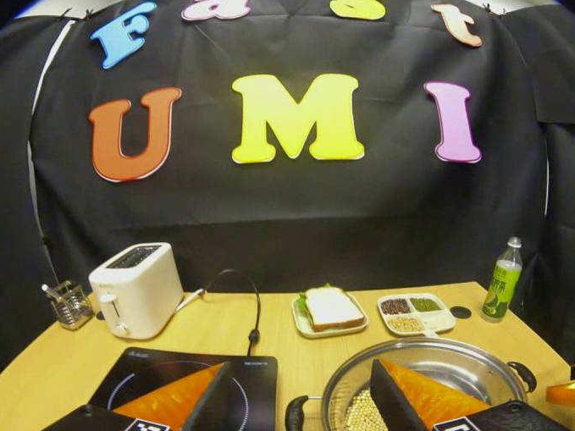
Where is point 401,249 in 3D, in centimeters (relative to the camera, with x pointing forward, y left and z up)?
(69.7, -31.7, -10.0)

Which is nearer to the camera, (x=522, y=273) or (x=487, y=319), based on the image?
(x=487, y=319)

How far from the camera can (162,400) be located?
0.083 m

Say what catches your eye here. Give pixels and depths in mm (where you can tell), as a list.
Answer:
- cooktop [254,405]: 251 mm
- wire holder [67,303]
- sandwich [329,312]: 477 mm
- pot [478,370]: 240 mm
- green bottle [502,279]: 381 mm
- white toaster [135,288]: 417 mm

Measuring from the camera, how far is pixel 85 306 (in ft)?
1.583

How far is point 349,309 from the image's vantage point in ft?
1.587

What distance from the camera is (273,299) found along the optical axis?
1.984ft

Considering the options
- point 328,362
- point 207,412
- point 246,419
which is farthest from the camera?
point 328,362

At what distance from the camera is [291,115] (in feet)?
2.128

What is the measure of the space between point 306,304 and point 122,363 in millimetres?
375

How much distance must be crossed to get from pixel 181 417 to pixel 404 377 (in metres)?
0.109

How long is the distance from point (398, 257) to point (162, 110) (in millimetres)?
804

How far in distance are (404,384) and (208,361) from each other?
0.331 meters

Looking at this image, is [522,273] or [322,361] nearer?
[322,361]

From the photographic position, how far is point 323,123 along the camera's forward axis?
65.0cm

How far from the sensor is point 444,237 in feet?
2.256

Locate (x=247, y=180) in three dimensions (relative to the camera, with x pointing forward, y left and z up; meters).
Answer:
(0.669, 0.100, 0.100)

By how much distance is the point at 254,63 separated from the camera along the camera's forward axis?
0.627 m
